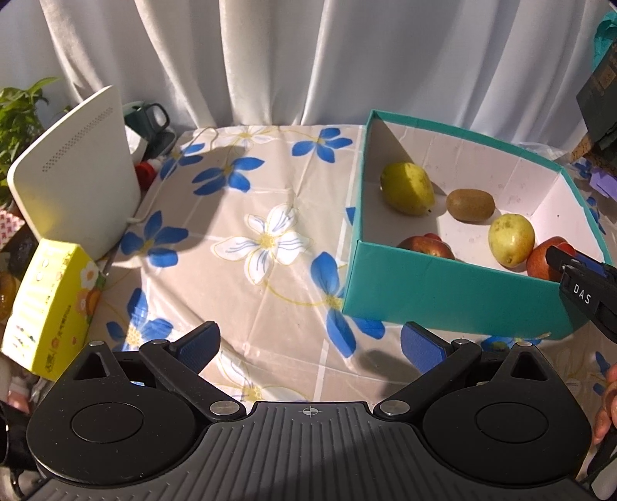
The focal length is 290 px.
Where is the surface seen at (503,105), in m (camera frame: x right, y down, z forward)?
(0.390, -0.299, 0.423)

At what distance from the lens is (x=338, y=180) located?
38.7 centimetres

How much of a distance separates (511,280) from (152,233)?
15.05 inches

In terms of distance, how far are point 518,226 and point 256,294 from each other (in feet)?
0.985

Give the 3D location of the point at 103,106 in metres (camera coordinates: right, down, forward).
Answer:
(-0.255, -0.184, 0.255)

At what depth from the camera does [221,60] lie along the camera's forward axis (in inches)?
14.84

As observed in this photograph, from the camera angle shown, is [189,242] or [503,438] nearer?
[503,438]

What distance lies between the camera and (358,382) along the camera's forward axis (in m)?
0.230

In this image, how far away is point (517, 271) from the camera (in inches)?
11.53

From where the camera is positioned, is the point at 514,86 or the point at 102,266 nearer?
the point at 102,266

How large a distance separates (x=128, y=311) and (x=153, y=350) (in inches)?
9.19

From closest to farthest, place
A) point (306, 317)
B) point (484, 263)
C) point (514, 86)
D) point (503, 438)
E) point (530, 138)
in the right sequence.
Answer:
1. point (503, 438)
2. point (306, 317)
3. point (484, 263)
4. point (514, 86)
5. point (530, 138)

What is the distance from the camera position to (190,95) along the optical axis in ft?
1.341

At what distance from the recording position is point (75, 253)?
225 mm

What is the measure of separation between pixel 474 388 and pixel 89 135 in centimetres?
39.9

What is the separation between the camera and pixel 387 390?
0.737ft

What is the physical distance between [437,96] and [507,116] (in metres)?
0.171

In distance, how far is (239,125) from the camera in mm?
483

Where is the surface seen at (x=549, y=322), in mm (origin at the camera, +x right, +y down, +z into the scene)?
(238, 67, 204)

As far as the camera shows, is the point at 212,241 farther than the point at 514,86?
No

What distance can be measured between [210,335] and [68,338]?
0.748ft

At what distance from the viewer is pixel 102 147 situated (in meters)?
0.275

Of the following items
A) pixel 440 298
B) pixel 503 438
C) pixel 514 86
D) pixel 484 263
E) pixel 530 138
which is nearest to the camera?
pixel 503 438
